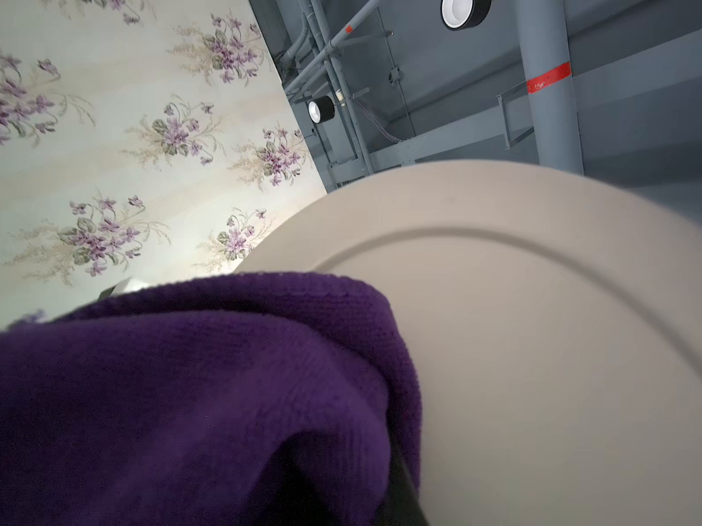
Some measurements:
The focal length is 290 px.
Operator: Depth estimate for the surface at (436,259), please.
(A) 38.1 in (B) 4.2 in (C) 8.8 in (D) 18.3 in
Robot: B
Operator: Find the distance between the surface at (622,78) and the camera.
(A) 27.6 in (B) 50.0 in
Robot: B
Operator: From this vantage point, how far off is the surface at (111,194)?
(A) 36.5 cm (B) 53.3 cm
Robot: B
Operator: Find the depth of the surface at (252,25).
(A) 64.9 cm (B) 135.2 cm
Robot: A
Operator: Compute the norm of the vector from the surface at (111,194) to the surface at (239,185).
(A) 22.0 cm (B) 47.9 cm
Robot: A
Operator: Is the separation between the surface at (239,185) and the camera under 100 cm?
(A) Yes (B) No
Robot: A
